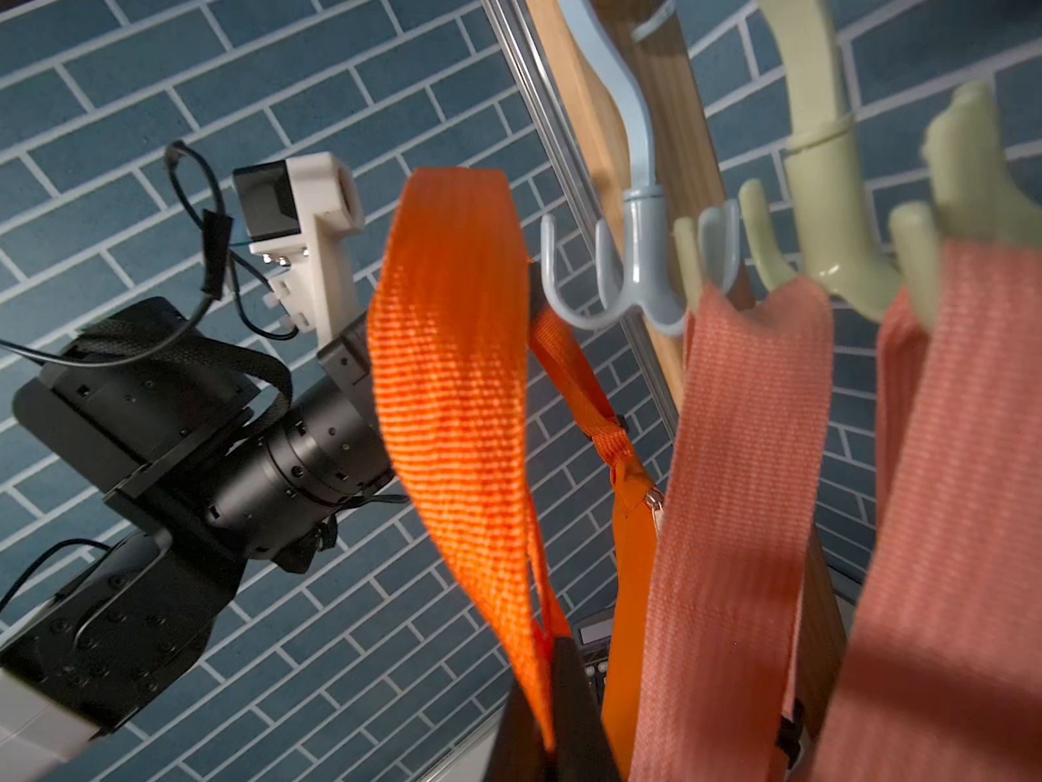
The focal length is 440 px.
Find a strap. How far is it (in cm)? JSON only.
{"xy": [726, 582], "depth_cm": 11.7}
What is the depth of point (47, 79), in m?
0.368
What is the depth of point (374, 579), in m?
0.549
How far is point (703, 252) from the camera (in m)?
0.123
